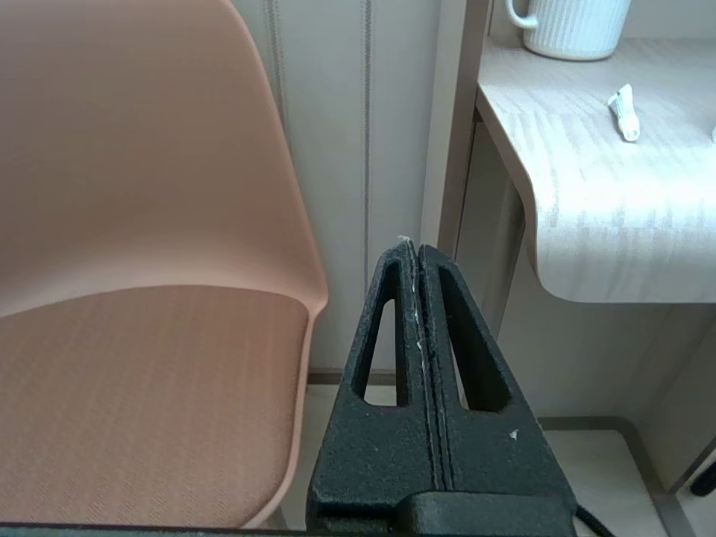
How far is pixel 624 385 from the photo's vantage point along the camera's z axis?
0.821 m

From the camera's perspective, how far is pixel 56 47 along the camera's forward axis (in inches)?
20.59

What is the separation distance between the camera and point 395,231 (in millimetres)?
775

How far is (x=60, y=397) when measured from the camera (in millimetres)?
504

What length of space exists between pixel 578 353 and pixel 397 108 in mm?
496

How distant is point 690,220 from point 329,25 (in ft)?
1.528

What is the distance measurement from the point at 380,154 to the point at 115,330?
41.2cm

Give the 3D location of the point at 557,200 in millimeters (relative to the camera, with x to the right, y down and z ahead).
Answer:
(118, -40, 281)

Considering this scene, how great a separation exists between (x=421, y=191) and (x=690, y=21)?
0.382m

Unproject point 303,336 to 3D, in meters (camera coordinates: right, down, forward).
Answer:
(-0.063, 0.081, 0.573)

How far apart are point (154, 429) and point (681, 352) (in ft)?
2.465

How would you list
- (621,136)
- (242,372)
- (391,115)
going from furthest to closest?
(391,115) → (242,372) → (621,136)

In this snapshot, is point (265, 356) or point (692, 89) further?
point (265, 356)

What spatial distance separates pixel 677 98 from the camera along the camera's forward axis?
38.6 cm

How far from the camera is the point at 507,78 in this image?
41.0 centimetres

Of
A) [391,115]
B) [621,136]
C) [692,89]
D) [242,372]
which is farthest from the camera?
[391,115]

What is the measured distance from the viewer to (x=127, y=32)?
0.528 m

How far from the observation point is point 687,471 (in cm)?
73.9

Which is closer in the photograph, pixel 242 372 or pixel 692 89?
pixel 692 89

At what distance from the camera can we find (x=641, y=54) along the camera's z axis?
1.573 ft

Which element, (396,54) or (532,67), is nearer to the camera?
(532,67)

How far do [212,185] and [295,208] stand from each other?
0.111 metres

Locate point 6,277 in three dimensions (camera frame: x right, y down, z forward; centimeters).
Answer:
(-44.0, 1.1, 61.5)
